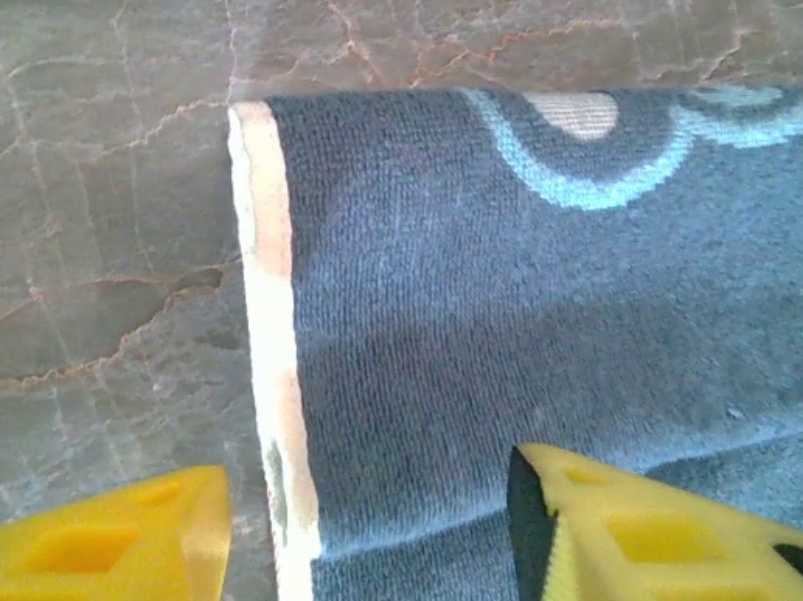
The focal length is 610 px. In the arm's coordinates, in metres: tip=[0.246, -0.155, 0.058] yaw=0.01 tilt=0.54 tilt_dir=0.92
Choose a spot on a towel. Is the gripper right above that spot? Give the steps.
Towel: pixel (612, 275)
Going straight down, the gripper lands at: (320, 427)
Gap right in the picture ≈ 0.073 m
Gap up in the picture ≈ 0.026 m
Picture right, in the arm's axes = (cos(yaw), sin(yaw)) = (cos(0.01), sin(0.01)) = (1.000, 0.010)
Picture up, in the arm's axes = (-sin(yaw), cos(yaw)) = (-0.010, 1.000)
Move = gap right * picture right + gap up * picture up = 0.073 * (1.000, 0.010) + 0.026 * (-0.010, 1.000) = (0.073, 0.027) m
Target = tip + move = (0.246, -0.155) + (0.073, 0.027) = (0.319, -0.128) m
Distance to move = sqrt(0.073^2 + 0.027^2) = 0.078 m
Lined up (within 0.02 m)? 0.078 >= 0.02, so no
